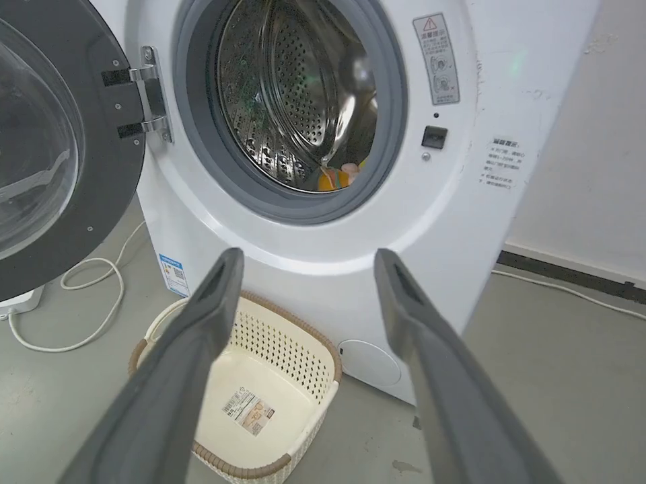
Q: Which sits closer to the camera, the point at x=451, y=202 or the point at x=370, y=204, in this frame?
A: the point at x=451, y=202
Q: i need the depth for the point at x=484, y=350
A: 71.7 cm
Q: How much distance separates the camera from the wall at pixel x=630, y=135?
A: 68.2 cm
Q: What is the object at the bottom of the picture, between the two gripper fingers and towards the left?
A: A cream plastic basket
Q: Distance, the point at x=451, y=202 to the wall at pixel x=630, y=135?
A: 61.4 cm
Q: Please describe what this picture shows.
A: The picture shows a white front-loading washing machine with its door open and a few colourful items inside its drum, a cream basket on the grey floor below, and two grey gripper fingers in the foreground.
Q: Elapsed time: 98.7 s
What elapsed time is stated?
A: The stated elapsed time is 98.7 seconds.
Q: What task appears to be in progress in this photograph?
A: A gripper appears to be handling laundry at an open washing machine.
